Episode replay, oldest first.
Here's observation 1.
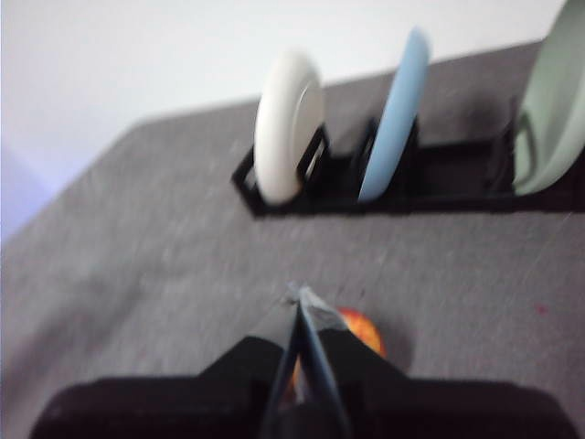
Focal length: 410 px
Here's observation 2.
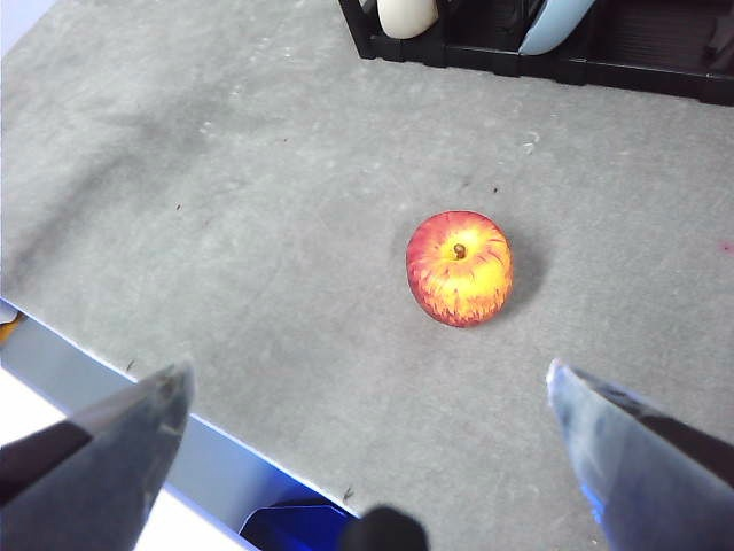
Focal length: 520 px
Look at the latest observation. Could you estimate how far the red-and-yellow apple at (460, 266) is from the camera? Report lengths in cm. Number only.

31.5

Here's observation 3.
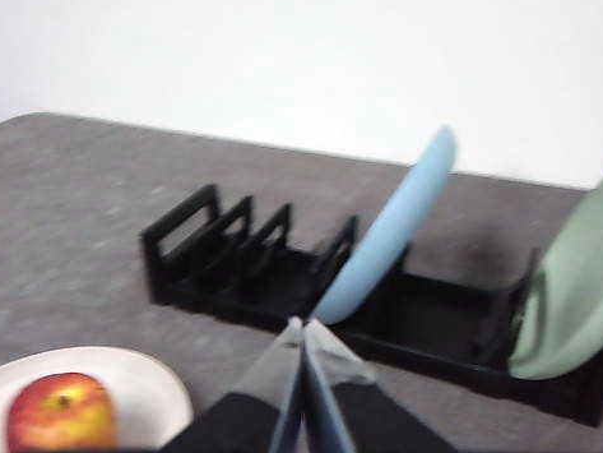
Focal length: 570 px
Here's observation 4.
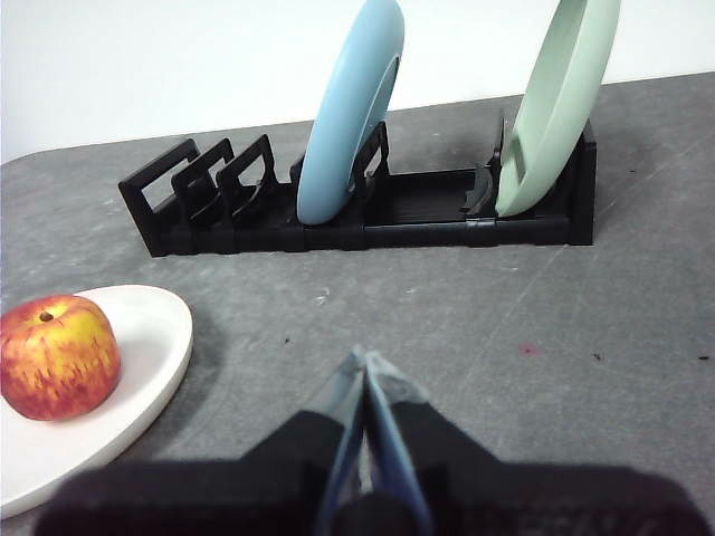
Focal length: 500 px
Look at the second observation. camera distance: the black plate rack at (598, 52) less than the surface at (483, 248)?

no

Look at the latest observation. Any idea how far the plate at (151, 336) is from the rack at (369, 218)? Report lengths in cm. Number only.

20.3

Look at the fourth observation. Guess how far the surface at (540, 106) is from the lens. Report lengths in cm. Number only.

44.4

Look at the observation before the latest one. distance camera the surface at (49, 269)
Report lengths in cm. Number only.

62.0

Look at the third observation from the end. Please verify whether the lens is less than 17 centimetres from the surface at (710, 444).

yes

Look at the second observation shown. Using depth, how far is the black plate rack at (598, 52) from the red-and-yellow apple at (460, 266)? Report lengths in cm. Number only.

25.0

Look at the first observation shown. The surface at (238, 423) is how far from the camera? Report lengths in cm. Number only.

5.3

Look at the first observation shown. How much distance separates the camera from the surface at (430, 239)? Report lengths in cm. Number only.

45.1

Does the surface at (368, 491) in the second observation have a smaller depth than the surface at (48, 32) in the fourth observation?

yes

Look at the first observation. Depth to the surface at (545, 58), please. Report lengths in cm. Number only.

45.8

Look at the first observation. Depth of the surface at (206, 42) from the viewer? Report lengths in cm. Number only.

87.8

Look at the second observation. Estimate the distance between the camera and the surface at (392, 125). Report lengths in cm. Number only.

47.2

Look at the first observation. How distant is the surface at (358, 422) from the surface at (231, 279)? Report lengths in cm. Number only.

46.4

